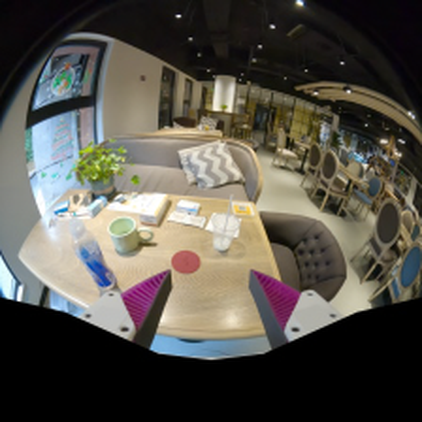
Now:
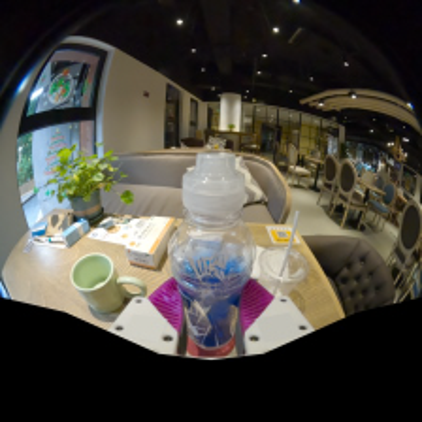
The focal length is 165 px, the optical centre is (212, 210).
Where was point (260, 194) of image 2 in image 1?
[239, 176]
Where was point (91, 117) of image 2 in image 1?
[91, 104]
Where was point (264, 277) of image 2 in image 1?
[214, 228]
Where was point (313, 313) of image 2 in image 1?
[251, 258]
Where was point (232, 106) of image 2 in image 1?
[226, 88]
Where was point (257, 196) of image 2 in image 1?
[236, 177]
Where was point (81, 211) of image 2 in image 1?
[100, 191]
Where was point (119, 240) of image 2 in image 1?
[131, 209]
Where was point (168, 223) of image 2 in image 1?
[164, 197]
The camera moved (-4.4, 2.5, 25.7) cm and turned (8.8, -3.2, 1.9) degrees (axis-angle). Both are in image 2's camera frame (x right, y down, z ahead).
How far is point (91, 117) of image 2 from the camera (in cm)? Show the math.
Same point in image 1: (91, 104)
Lens distortion: too large to triangulate
Depth ~ 127.5 cm
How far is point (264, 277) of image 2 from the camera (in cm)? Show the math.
Same point in image 1: (214, 228)
Lens distortion: too large to triangulate
Depth ~ 23.7 cm
